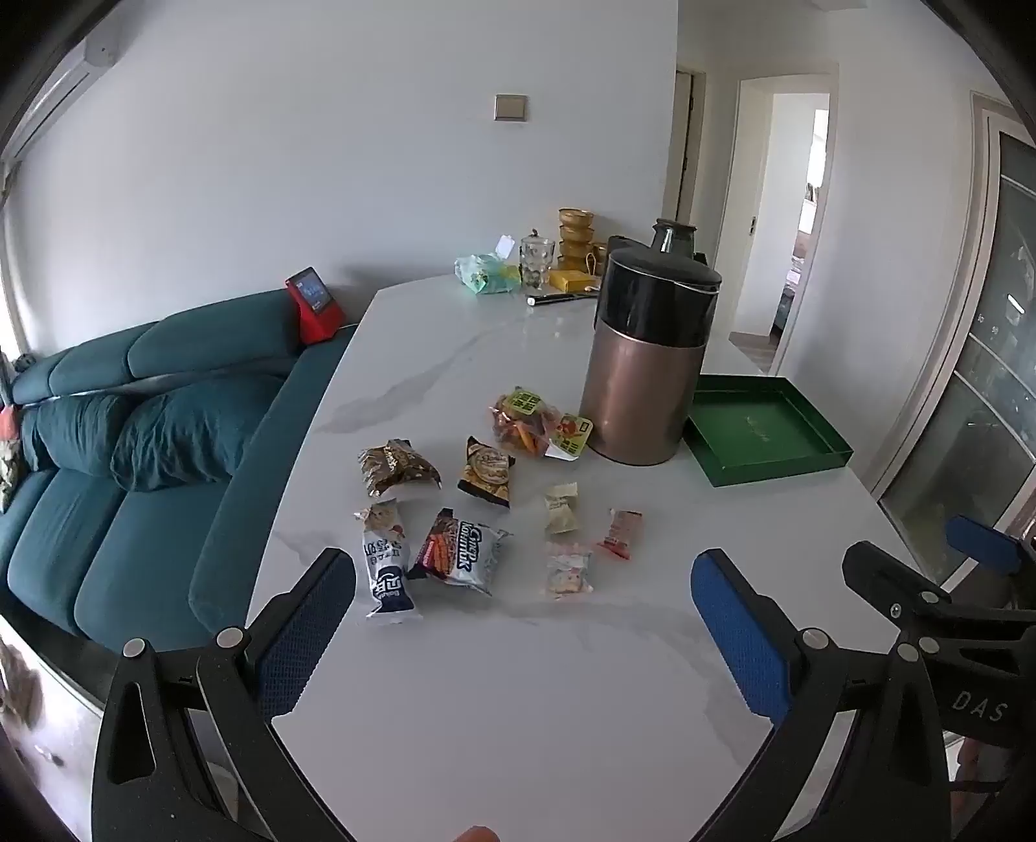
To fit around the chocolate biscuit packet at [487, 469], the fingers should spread 5 centimeters.
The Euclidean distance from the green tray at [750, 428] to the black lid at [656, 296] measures 33 centimeters.
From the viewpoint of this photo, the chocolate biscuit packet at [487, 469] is 43 centimeters away.
